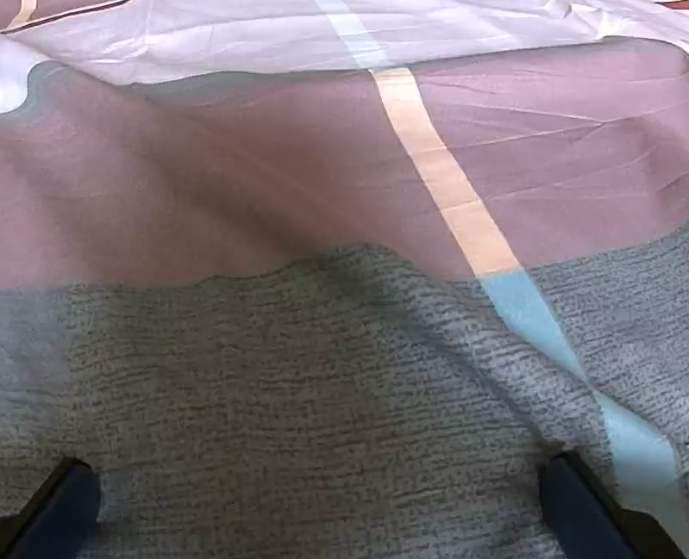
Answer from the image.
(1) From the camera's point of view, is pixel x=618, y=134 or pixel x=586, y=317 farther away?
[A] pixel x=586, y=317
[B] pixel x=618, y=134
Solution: B
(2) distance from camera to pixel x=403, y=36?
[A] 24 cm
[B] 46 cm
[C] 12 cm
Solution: A
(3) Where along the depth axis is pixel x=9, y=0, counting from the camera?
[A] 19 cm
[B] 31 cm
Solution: B
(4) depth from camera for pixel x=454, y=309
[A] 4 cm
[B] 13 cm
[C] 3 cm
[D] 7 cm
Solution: B
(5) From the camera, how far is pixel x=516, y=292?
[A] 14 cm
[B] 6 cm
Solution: A
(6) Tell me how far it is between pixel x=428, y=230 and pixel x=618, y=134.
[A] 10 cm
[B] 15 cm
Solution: A
